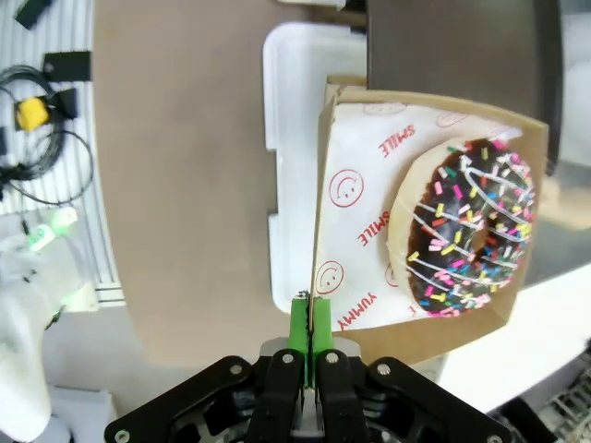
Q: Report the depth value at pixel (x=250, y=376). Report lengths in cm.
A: Looks like 10 cm.
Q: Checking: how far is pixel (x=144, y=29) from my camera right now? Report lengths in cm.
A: Somewhere near 38 cm.
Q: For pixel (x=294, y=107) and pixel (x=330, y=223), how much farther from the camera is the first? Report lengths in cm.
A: Roughly 32 cm.
